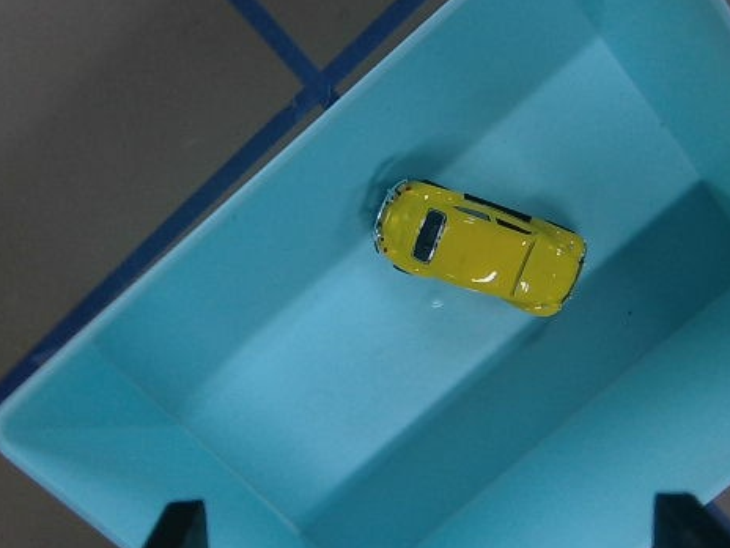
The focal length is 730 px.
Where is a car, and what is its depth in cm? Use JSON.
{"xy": [460, 240], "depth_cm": 34.6}
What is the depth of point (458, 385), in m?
0.405
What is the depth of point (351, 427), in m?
0.407
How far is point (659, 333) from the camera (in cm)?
40.6
